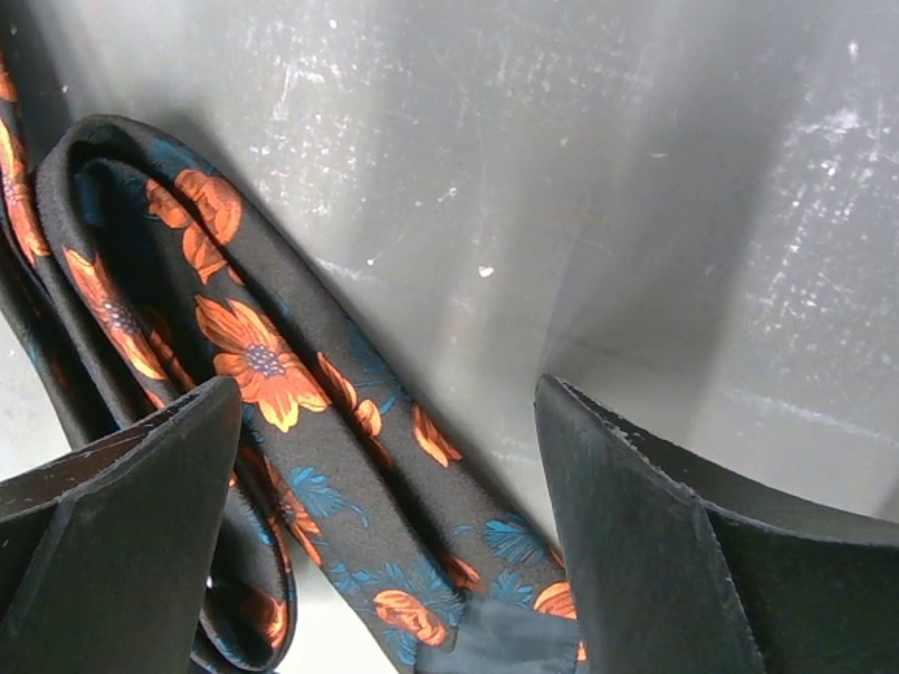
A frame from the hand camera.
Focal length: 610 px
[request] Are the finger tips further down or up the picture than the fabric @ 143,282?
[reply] In the picture, the finger tips appear further down.
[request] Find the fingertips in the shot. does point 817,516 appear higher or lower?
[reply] In the shot, point 817,516 appears lower than the fingertips.
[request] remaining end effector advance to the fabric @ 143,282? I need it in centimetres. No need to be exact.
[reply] Approximately 3 centimetres.
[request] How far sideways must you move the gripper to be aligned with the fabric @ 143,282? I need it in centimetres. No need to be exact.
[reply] Something like 7 centimetres to the left.
